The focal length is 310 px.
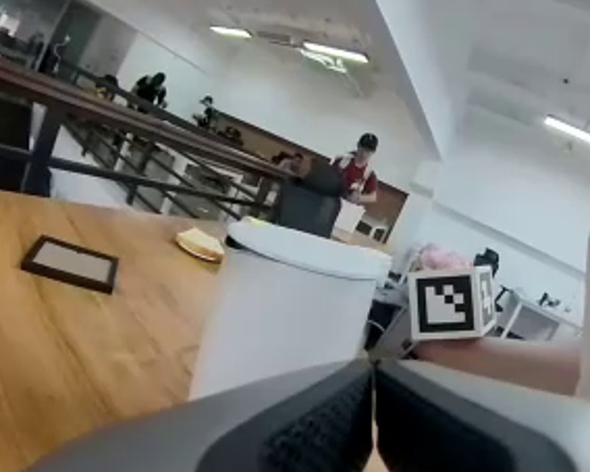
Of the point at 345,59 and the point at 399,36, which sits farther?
the point at 345,59

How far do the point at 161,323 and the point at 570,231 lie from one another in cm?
529.9

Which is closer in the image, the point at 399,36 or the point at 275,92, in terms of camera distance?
the point at 399,36

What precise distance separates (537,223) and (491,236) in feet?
2.467

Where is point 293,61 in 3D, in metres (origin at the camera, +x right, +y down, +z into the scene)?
(-0.120, -3.377, 5.607)

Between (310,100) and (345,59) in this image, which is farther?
(310,100)

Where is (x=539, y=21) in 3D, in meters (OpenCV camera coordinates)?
(2.403, -2.200, 2.143)

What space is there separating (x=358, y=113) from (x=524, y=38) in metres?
2.994

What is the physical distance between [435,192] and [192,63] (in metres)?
5.446

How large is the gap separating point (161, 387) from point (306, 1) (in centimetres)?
520.3

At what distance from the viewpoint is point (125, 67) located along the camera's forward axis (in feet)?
16.821

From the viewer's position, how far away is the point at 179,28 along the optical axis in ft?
17.793

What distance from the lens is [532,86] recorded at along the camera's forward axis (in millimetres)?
3165

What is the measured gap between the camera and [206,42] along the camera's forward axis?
19.395ft

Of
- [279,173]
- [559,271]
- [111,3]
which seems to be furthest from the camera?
[111,3]

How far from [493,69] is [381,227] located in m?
3.097

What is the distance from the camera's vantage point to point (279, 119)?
228.64 inches

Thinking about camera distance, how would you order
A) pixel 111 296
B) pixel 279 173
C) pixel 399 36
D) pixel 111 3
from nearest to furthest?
pixel 111 296 < pixel 279 173 < pixel 399 36 < pixel 111 3

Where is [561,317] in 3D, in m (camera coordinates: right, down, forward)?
(3.863, 1.315, 3.558)

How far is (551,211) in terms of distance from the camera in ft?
12.326

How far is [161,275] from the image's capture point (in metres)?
0.646

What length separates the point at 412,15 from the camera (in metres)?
1.893

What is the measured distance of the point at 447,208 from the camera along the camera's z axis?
15.410 ft
